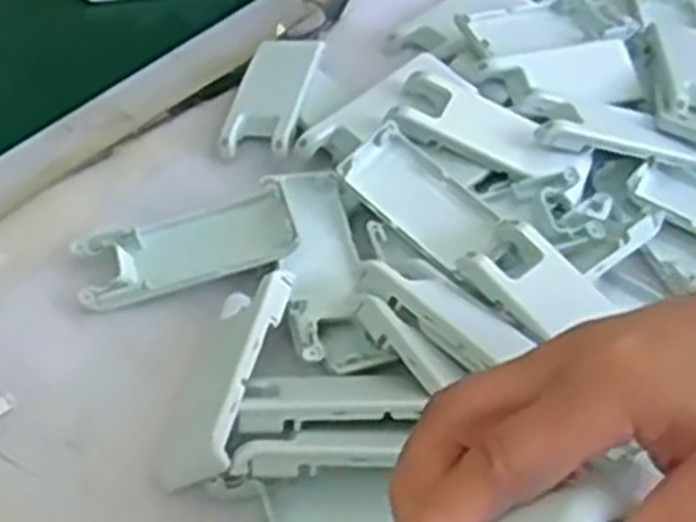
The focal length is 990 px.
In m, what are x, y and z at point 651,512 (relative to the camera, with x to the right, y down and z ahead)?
(0.077, 0.065, 0.263)

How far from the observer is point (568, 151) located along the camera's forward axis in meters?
0.509

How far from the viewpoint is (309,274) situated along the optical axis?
44.7cm

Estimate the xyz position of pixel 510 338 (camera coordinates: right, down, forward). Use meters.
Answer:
(0.067, 0.033, 0.422)

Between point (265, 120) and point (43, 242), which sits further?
point (265, 120)

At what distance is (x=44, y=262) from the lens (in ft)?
1.470

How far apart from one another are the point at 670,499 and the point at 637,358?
37 millimetres

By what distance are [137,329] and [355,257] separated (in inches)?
4.14

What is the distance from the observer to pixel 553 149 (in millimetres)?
499

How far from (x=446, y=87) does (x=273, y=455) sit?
0.234 metres

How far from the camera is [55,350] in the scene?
16.48 inches

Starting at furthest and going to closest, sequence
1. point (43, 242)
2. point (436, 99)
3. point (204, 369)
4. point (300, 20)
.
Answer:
1. point (300, 20)
2. point (436, 99)
3. point (43, 242)
4. point (204, 369)

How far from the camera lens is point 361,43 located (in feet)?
1.975

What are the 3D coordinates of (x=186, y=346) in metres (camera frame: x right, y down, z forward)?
(-0.070, 0.037, 0.425)

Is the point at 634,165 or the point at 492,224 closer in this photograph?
the point at 492,224

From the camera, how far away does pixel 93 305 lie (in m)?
0.436

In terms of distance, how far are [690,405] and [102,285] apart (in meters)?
0.268

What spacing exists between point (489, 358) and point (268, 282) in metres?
0.098

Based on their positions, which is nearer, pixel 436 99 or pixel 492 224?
pixel 492 224

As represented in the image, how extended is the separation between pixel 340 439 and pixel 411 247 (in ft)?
0.383

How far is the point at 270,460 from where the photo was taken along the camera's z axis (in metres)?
0.369

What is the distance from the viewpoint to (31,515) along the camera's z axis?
37.2 cm

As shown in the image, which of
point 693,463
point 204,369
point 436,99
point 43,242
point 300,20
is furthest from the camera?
point 300,20
